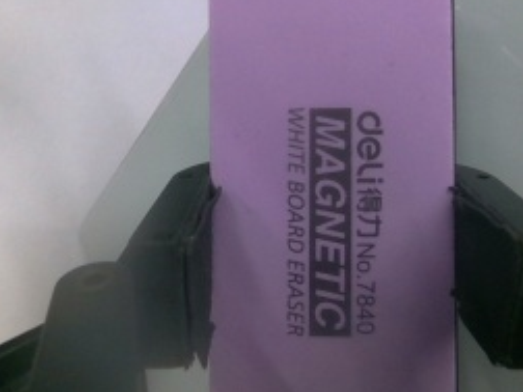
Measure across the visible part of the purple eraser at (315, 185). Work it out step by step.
Real size ≈ 4.1 cm
Edge pixels: (218, 185), (451, 185)
Size in the image = 451 - 218 = 233 px
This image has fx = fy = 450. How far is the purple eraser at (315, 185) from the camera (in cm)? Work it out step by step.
Distance from the camera = focal length × real size / size in the image = 450 × 4.1 / 233 = 7.9 cm
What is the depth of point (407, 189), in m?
0.079
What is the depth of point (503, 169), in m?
0.111
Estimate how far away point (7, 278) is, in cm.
20.9
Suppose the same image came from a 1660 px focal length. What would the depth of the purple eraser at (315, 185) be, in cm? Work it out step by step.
Distance from the camera = focal length × real size / size in the image = 1660 × 4.1 / 233 = 29.2 cm
